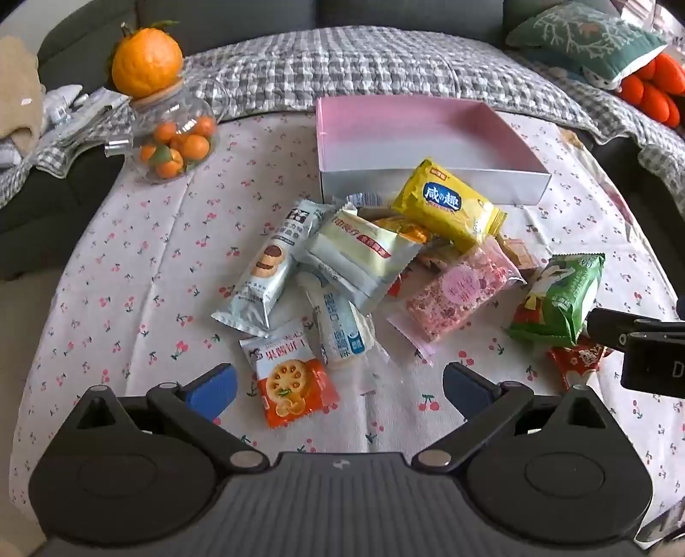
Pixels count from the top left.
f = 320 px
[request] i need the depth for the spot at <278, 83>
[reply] about 41.3 centimetres
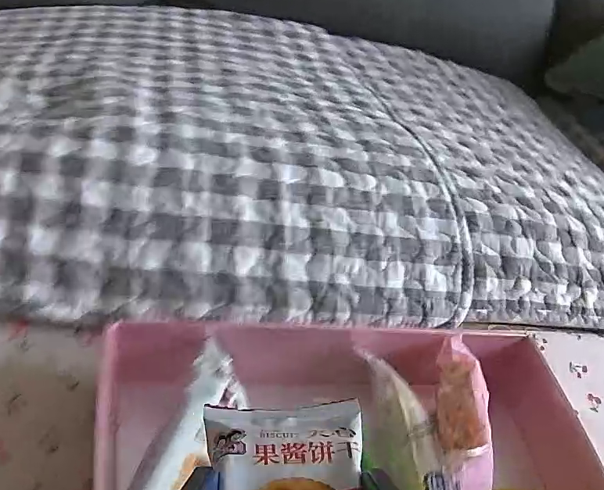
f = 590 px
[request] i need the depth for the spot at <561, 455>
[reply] about 29.2 centimetres
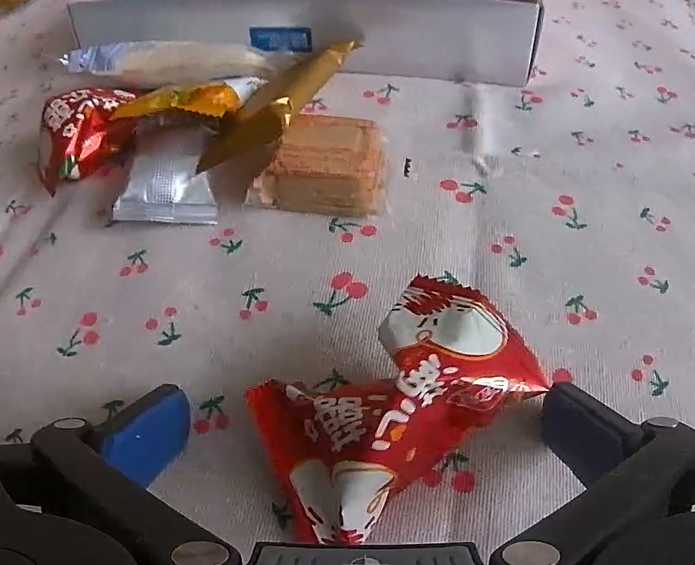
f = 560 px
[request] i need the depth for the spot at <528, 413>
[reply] about 14.8 centimetres
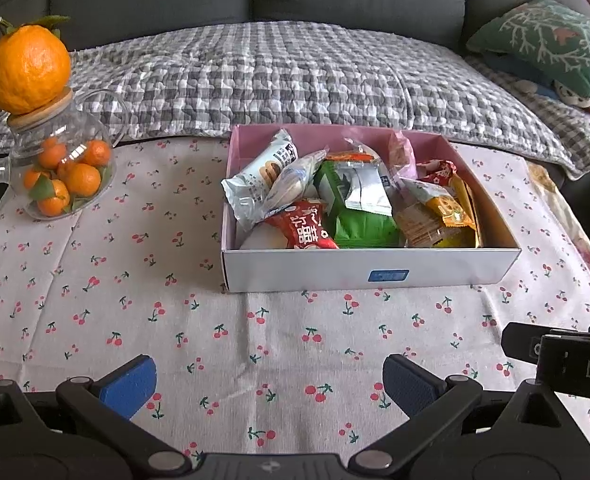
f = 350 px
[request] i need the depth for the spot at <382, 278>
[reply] about 26.7 centimetres
